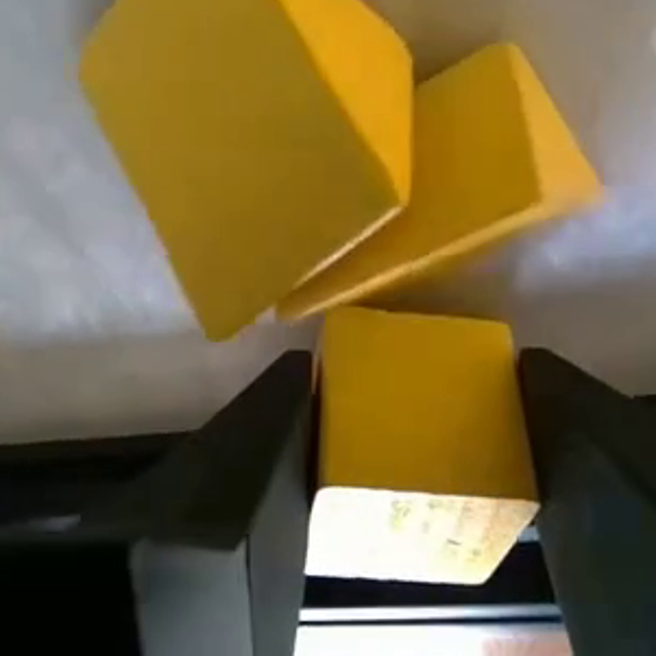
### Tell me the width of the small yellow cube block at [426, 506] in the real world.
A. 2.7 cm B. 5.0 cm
A. 2.7 cm

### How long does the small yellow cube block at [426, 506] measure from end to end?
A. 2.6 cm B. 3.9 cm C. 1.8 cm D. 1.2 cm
B. 3.9 cm

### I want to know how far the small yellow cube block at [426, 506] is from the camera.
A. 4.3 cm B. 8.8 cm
B. 8.8 cm

